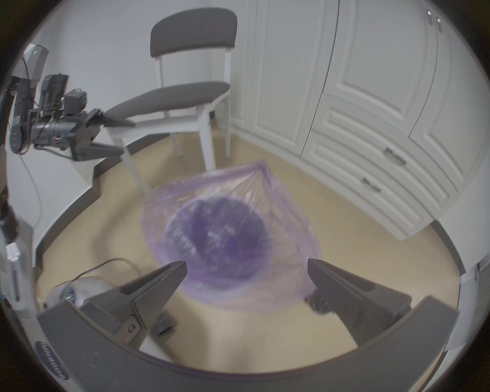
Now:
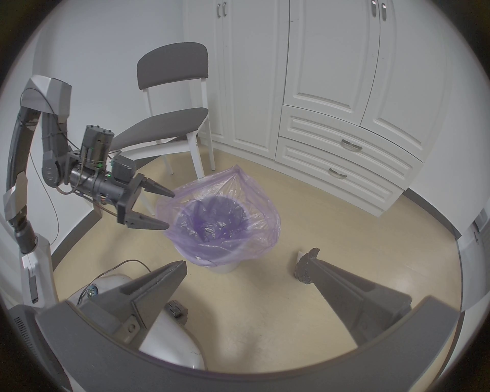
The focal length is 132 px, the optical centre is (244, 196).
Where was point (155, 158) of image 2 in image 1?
[164, 137]
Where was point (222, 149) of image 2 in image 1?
[240, 135]
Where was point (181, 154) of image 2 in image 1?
[192, 135]
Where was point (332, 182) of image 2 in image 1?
[362, 194]
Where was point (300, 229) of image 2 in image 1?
[320, 245]
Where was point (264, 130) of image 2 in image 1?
[294, 119]
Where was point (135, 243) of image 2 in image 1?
[130, 232]
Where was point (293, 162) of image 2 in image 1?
[322, 163]
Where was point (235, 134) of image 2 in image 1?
[259, 120]
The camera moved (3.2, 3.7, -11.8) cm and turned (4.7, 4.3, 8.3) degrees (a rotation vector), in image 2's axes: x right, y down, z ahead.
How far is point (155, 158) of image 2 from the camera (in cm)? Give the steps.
Same point in image 1: (164, 137)
Lens distortion: too large to triangulate
Depth by eye ≈ 108.9 cm
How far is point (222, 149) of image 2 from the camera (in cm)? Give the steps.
Same point in image 1: (240, 135)
Lens distortion: small
With the camera's turn undone = (240, 135) rotated by (-4.7, -4.3, -8.3) degrees = (223, 149)
Shift in x = 223 − 222 = 1 px, too small to triangulate
Depth by eye ≈ 111.6 cm
